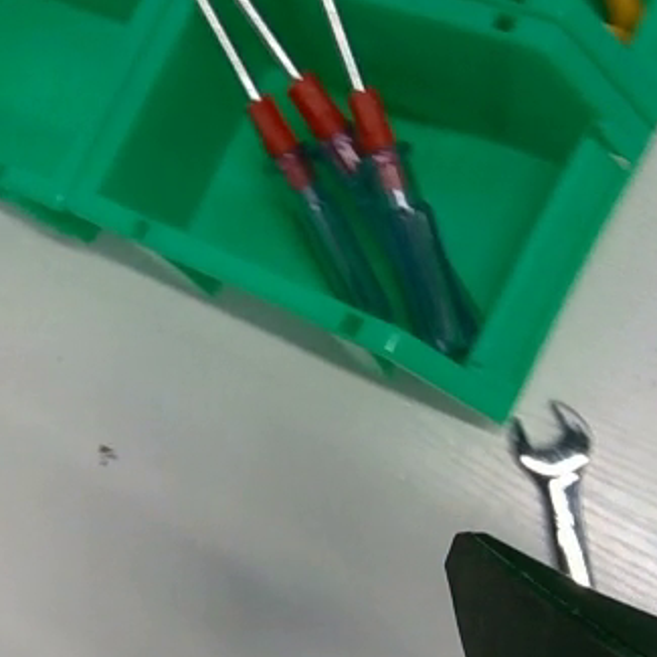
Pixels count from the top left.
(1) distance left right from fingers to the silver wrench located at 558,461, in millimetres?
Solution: Right 134mm
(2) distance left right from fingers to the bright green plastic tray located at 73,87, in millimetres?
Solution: Left 70mm
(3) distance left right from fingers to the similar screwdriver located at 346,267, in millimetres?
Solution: Right 53mm
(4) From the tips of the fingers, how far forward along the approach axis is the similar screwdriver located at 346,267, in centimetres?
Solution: 17.1cm
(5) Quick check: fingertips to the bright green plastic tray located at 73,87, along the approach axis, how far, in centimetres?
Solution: 31.4cm
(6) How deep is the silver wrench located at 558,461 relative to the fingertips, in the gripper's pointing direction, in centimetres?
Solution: 11.1cm
